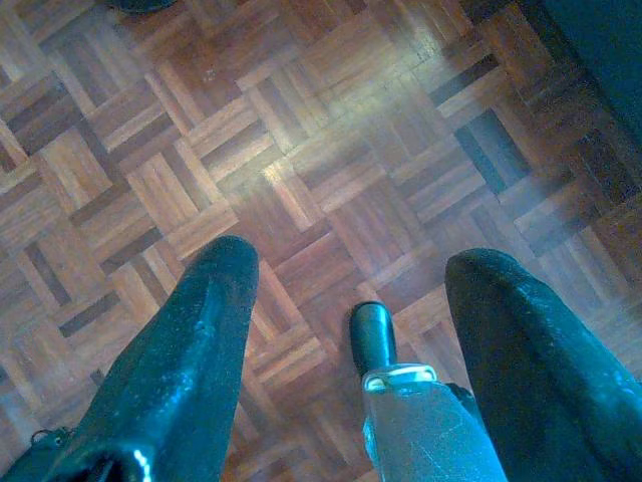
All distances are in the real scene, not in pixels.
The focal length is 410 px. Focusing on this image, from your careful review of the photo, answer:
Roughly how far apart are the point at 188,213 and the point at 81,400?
377 mm

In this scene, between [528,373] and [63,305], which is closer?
[528,373]

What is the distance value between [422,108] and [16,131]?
72.0 cm

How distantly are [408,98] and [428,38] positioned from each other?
0.108 meters

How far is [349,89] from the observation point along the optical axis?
682 mm

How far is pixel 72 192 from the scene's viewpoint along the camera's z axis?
71.1 centimetres

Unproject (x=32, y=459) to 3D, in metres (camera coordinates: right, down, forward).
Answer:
(-0.490, 0.376, 0.688)

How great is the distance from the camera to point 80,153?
71.2 centimetres

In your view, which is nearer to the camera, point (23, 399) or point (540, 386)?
point (540, 386)

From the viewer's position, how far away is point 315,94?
686 millimetres

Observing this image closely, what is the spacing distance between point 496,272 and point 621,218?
2.425 feet

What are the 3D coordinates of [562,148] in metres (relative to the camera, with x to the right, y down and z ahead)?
(0.401, -0.150, 0.663)

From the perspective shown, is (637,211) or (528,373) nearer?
(528,373)

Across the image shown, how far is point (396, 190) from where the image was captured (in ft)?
2.218

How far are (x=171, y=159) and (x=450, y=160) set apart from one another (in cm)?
47.8

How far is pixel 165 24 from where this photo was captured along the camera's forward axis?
706mm

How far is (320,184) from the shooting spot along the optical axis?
2.239ft

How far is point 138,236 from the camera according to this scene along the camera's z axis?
0.701 m

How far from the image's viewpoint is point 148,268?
70.0 cm

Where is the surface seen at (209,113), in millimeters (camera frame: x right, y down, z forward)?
(-193, -216, 698)

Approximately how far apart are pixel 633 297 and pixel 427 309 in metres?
0.339
